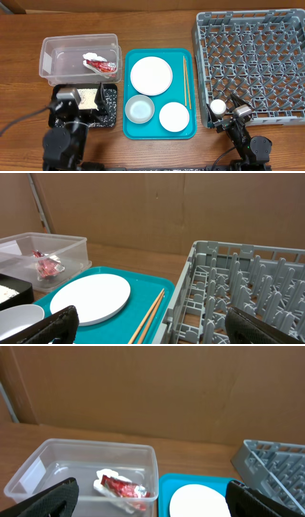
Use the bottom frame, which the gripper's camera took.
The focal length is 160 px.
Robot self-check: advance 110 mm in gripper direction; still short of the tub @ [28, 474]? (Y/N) Y
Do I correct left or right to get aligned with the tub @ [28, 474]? left
